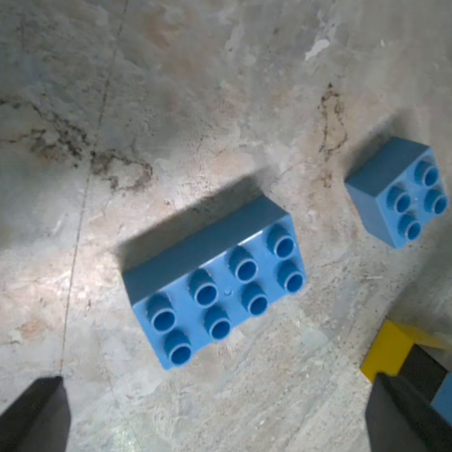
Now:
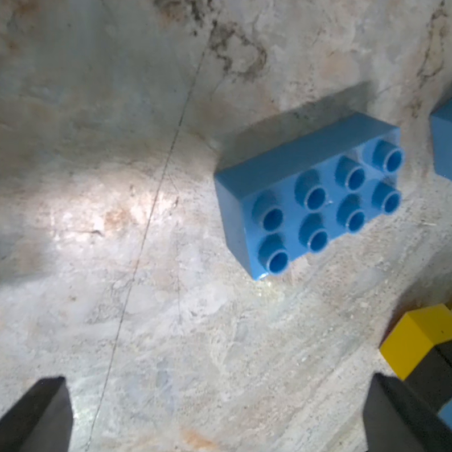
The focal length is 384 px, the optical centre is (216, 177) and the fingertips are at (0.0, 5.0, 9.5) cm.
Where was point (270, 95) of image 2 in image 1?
[163, 199]
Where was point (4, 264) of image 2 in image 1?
out of view
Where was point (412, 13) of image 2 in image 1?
[298, 101]
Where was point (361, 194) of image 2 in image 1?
[262, 278]
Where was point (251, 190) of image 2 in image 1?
[144, 296]
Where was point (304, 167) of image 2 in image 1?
[195, 266]
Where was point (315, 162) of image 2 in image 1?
[207, 259]
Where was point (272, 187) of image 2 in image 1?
[163, 289]
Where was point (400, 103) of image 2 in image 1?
[307, 178]
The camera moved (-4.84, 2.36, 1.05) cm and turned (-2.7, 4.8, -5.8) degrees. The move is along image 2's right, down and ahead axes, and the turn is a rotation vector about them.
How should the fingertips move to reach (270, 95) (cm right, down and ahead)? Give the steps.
Same point in image 1: (163, 199)
Lens distortion: small
With the camera's turn undone = (163, 199) rotated by (2.7, -4.8, 5.8) degrees = (129, 174)
Parallax in x = 129 − 270 = -141 px
Pixels from centre = 129 − 216 = -87 px
Depth = (focal length × move right − pixels from centre × move ahead) ÷ parallax = (384 × (-4.84) − (-87) × 1.05) ÷ (-141) = (-1858.56 − (-91.35)) ÷ (-141) = -1767.21 ÷ (-141) = 12.5 cm
Right of the camera ≈ 1.8 cm
Down from the camera ≈ -2.5 cm
Offset = (right, down, depth) − fingertips = (1.8, -2.5, 12.5) − (0.0, 5.0, 9.5) = (1.8, -7.5, 3.0) cm
If I closed now, would that point be between the fingertips? no
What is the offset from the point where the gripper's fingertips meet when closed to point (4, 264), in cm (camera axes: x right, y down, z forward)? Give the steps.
Same point in image 1: out of view, so can't triangulate
Estimated depth ≈ 11.0 cm
Right of the camera ≈ -6.1 cm
Down from the camera ≈ 2.3 cm
Offset = (right, down, depth) − fingertips = (-6.1, 2.3, 11.0) − (0.0, 5.0, 9.5) = (-6.1, -2.7, 1.5) cm
If I closed now, would that point be between the fingertips? no
